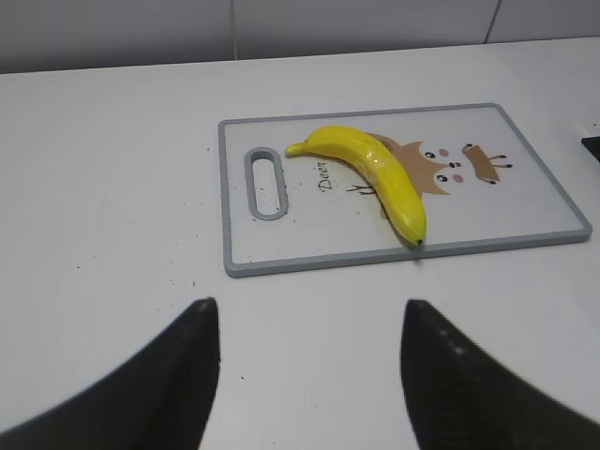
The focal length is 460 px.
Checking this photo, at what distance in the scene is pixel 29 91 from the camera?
0.581 metres

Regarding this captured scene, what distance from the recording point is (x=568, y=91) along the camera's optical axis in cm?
62.6

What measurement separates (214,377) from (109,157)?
0.441 metres

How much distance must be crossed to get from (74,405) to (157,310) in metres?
0.323

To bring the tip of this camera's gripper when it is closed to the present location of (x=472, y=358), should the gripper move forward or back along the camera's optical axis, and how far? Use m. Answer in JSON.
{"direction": "back", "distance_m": 0.032}

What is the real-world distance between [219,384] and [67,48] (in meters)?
0.526

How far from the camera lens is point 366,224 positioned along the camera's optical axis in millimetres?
445

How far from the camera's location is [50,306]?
379 millimetres

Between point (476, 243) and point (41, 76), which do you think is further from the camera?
point (41, 76)

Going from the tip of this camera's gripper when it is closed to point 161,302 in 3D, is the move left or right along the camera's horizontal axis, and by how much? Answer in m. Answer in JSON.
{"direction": "left", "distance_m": 0.118}

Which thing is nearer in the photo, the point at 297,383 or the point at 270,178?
the point at 297,383

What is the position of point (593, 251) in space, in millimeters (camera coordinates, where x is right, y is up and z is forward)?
(278, -41, 441)

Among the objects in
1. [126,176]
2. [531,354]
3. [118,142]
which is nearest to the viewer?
[531,354]

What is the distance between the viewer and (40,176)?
479mm

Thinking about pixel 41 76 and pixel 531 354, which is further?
pixel 41 76

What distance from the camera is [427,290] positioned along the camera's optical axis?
1.324 feet

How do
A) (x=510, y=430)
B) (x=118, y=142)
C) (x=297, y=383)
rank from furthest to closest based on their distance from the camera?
(x=118, y=142) > (x=297, y=383) > (x=510, y=430)

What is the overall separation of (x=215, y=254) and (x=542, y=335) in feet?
0.934

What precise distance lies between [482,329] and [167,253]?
10.97 inches

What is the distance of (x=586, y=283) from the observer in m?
0.416

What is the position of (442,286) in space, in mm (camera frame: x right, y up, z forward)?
(126, -69, 407)

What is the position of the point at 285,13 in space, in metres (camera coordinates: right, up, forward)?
(-0.021, 0.275, 0.656)

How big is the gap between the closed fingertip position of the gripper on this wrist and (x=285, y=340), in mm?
257

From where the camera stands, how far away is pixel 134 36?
0.643 metres

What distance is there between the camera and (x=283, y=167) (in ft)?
1.625

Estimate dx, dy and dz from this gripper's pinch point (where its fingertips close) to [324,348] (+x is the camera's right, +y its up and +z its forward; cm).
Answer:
(1.7, -7.8, 24.3)

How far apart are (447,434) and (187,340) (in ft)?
0.176
